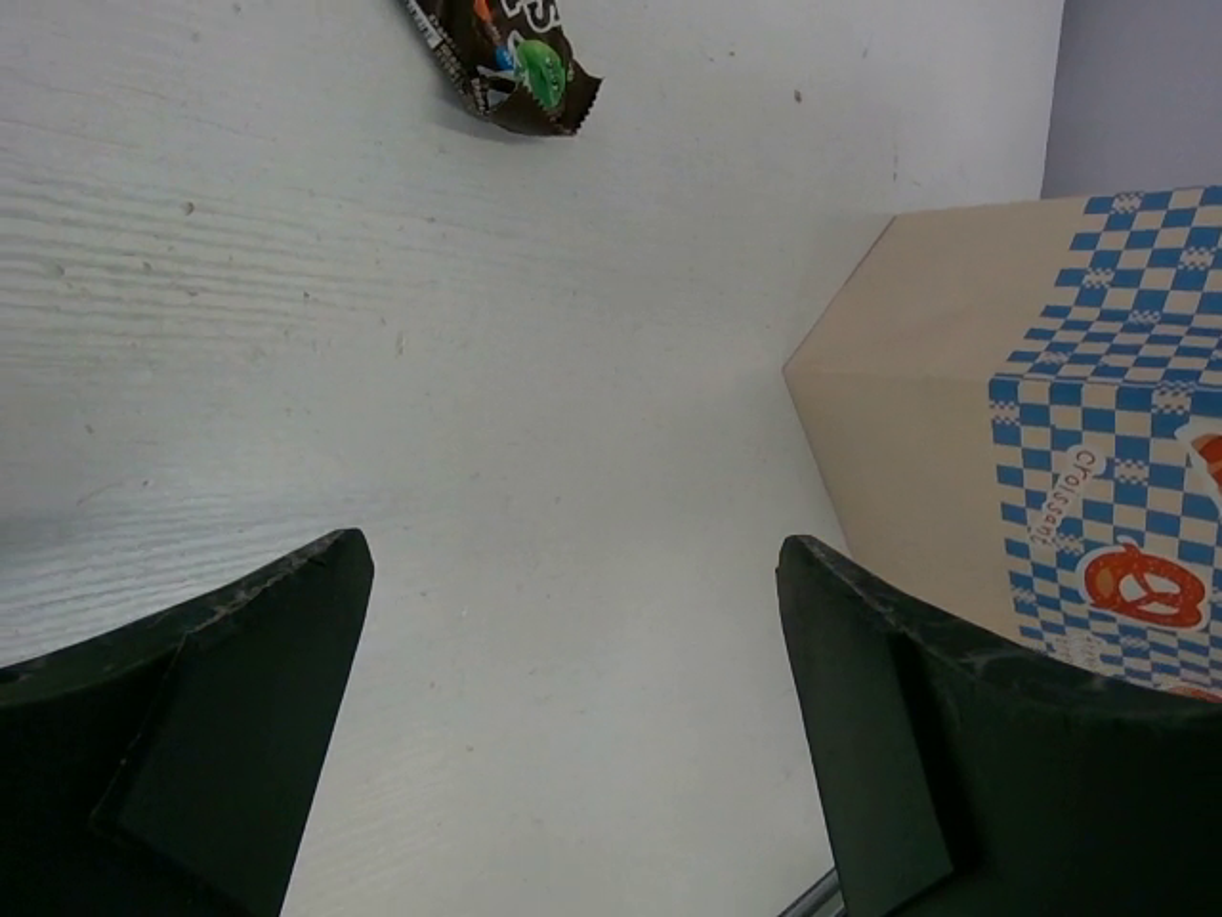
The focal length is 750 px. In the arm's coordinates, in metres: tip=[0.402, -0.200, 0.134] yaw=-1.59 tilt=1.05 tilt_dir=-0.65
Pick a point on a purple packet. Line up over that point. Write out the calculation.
Purple packet: pixel (506, 50)
Where the gripper would land: (318, 492)
Gap right in the picture: about 0.051 m
Gap up in the picture: about 0.136 m
Picture right, in the arm's axes = (cos(yaw), sin(yaw)) = (cos(-1.59), sin(-1.59)) = (-0.019, -1.000)
Picture up, in the arm's axes = (-sin(yaw), cos(yaw)) = (1.000, -0.019)
Move = gap right * picture right + gap up * picture up = 0.051 * (-0.019, -1.000) + 0.136 * (1.000, -0.019) = (0.135, -0.054) m
Goal = tip + move = (0.402, -0.200) + (0.135, -0.054) = (0.537, -0.254) m
Length of the move = sqrt(0.135^2 + (-0.054)^2) = 0.145 m
Lined up before moving (within 0.02 m)? 0.145 >= 0.02, so no
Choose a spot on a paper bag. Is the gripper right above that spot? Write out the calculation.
Paper bag: pixel (917, 383)
Where the gripper would land: (318, 492)
Gap right in the picture: about 0.250 m
Gap up in the picture: about 0.035 m
Picture right, in the arm's axes = (cos(yaw), sin(yaw)) = (cos(-1.59), sin(-1.59)) = (-0.019, -1.000)
Picture up, in the arm's axes = (-sin(yaw), cos(yaw)) = (1.000, -0.019)
Move = gap right * picture right + gap up * picture up = 0.250 * (-0.019, -1.000) + 0.035 * (1.000, -0.019) = (0.030, -0.251) m
Goal = tip + move = (0.402, -0.200) + (0.030, -0.251) = (0.432, -0.451) m
Length of the move = sqrt(0.030^2 + (-0.251)^2) = 0.253 m
Lined up (within 0.02 m)? 0.253 >= 0.02, so no
